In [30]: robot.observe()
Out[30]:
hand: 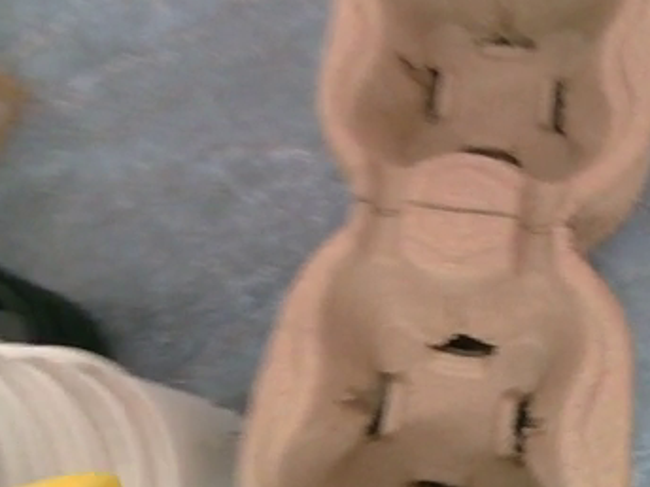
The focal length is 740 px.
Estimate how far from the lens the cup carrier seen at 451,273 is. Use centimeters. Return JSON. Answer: {"result_cm": 20.9}
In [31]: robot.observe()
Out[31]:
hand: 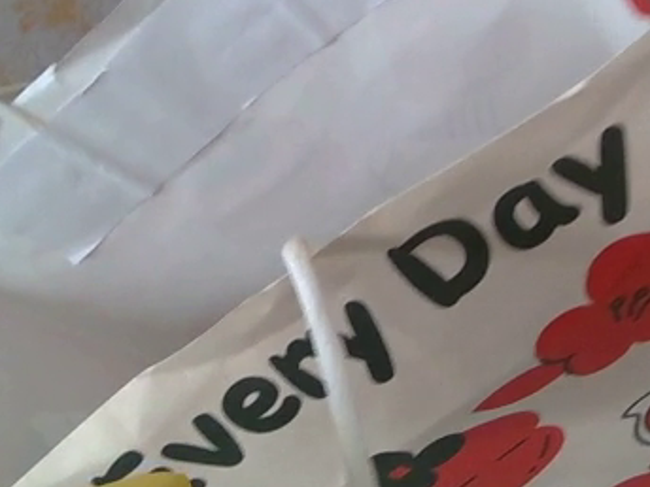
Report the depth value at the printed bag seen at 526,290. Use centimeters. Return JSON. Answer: {"result_cm": 12.6}
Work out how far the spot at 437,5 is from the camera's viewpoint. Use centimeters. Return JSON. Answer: {"result_cm": 21.5}
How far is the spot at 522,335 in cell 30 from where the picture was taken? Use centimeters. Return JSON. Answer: {"result_cm": 22.5}
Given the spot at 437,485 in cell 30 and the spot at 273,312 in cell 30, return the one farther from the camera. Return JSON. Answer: {"result": "spot at 273,312 in cell 30"}
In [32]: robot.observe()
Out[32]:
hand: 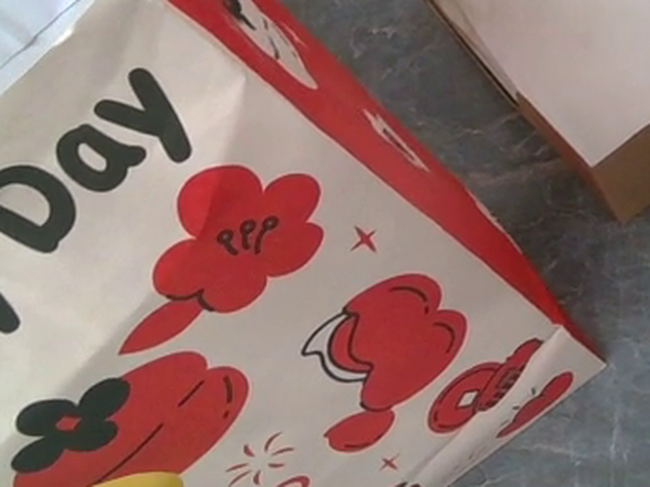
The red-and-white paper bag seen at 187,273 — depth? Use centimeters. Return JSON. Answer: {"result_cm": 16.5}
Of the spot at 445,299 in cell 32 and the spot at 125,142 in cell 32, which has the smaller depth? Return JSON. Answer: {"result": "spot at 125,142 in cell 32"}
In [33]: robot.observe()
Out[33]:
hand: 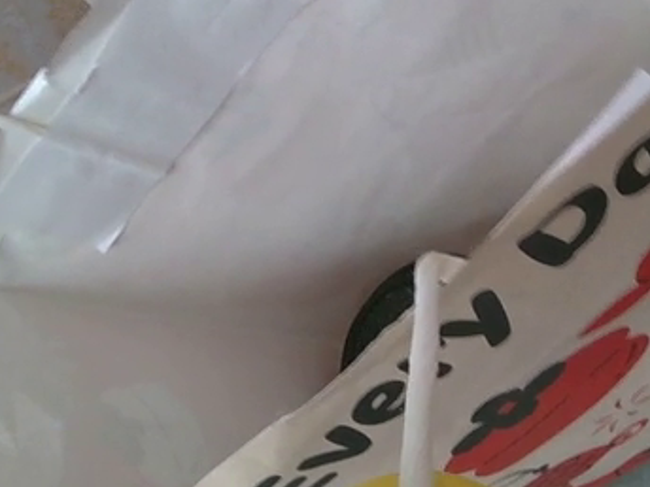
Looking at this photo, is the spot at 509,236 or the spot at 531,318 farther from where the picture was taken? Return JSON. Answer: {"result": "spot at 531,318"}
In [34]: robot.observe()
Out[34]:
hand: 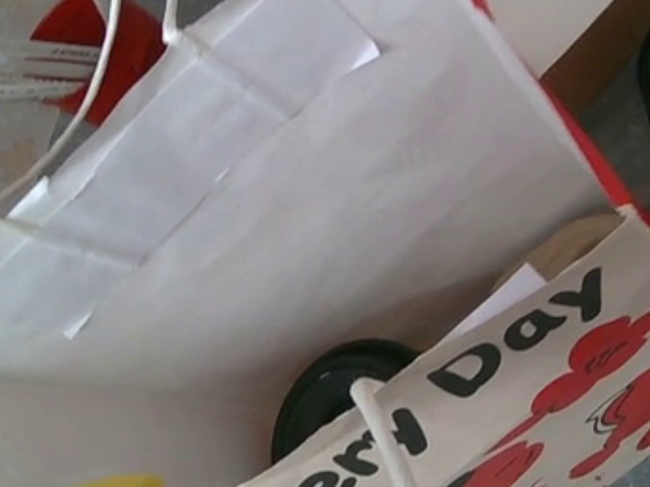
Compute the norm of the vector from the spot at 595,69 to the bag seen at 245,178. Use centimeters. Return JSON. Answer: {"result_cm": 23.8}
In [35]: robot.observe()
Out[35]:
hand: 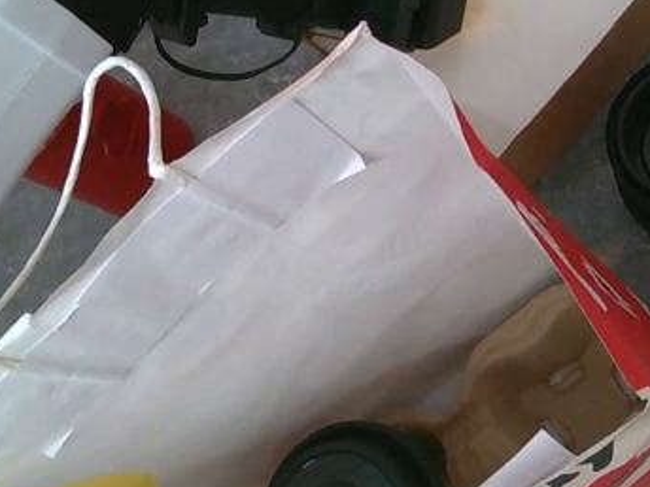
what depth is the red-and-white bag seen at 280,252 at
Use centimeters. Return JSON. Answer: {"result_cm": 25.0}
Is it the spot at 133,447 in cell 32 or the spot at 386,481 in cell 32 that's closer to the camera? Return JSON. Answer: {"result": "spot at 133,447 in cell 32"}
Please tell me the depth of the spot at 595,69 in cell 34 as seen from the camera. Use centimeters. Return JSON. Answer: {"result_cm": 39.2}
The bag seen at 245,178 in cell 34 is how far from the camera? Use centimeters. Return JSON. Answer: {"result_cm": 25.1}
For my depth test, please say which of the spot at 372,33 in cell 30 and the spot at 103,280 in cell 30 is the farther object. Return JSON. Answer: {"result": "spot at 103,280 in cell 30"}
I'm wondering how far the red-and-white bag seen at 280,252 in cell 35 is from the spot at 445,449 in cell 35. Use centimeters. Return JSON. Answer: {"result_cm": 18.3}
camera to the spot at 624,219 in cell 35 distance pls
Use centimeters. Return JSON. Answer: {"result_cm": 39.4}
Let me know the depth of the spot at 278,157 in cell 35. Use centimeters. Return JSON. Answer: {"result_cm": 21.3}
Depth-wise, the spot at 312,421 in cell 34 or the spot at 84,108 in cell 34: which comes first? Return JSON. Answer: {"result": "spot at 312,421 in cell 34"}
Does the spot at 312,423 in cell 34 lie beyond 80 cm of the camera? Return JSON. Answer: {"result": false}
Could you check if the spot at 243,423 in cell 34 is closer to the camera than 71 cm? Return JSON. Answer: {"result": true}
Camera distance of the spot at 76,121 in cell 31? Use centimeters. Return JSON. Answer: {"result_cm": 22.3}
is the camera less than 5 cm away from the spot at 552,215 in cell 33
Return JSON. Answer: {"result": false}
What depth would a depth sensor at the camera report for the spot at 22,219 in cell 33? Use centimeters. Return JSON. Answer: {"result_cm": 27.1}
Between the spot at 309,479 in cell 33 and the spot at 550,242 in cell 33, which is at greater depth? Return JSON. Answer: {"result": "spot at 309,479 in cell 33"}
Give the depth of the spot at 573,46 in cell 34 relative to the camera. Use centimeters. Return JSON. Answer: {"result_cm": 36.6}
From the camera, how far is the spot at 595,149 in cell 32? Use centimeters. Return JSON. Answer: {"result_cm": 32.4}
